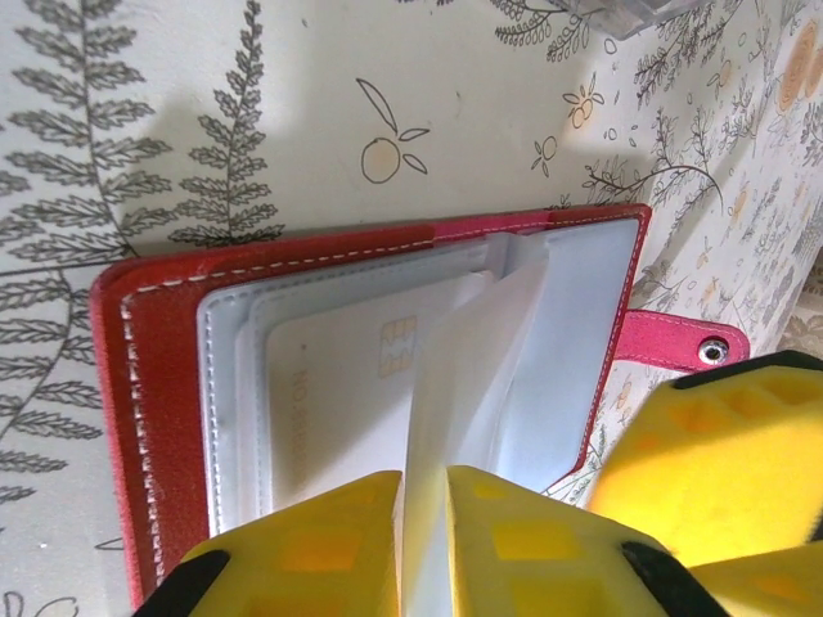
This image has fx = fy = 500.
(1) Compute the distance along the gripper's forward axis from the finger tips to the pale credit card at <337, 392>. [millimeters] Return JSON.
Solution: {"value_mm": 7}
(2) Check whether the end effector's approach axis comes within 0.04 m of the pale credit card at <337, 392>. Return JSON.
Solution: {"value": true}
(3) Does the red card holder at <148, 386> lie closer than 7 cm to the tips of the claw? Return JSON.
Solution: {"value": true}
